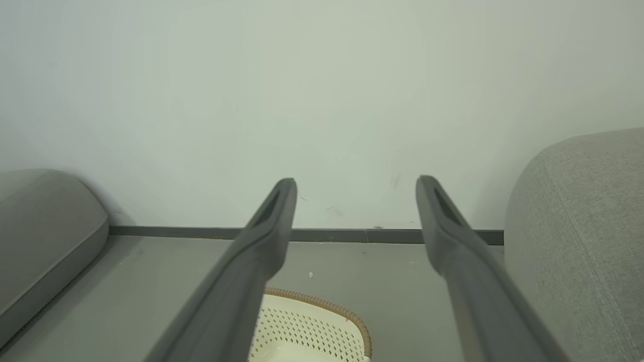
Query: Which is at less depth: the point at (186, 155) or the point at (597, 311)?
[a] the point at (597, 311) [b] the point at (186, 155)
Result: a
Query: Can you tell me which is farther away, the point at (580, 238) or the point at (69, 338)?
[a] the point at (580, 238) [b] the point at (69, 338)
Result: b
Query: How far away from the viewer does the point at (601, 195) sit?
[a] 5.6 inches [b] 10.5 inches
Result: b
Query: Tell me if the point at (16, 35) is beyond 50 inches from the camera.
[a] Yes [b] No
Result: b
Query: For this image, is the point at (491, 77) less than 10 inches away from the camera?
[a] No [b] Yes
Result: a
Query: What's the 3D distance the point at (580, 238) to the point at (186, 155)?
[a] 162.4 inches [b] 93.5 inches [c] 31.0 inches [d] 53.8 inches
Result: c
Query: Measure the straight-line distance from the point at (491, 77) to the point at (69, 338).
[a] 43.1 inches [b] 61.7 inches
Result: a
